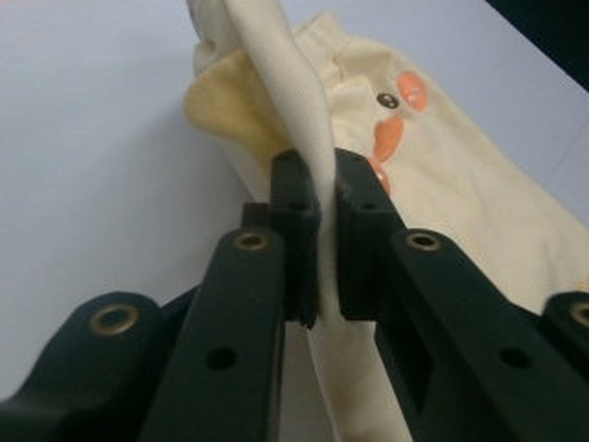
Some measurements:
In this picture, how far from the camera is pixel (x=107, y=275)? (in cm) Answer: About 16.9 cm
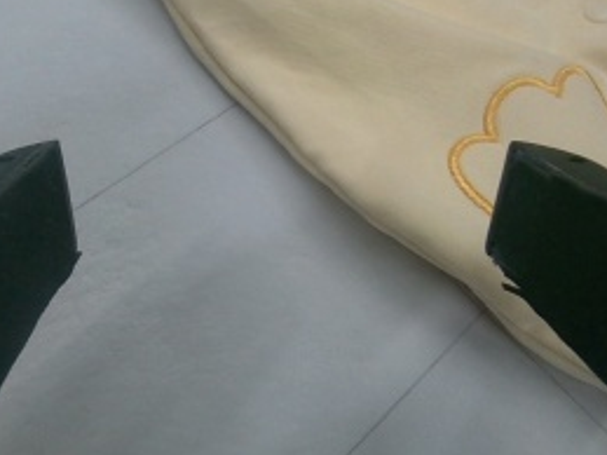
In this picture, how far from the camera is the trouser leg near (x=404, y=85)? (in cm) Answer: About 14.7 cm
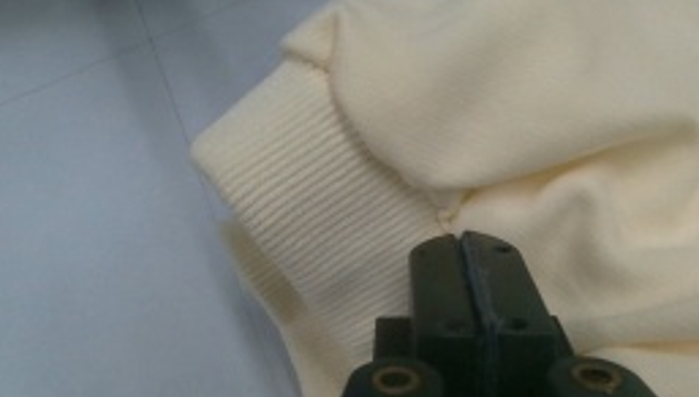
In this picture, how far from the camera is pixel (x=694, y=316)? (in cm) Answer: About 10.9 cm
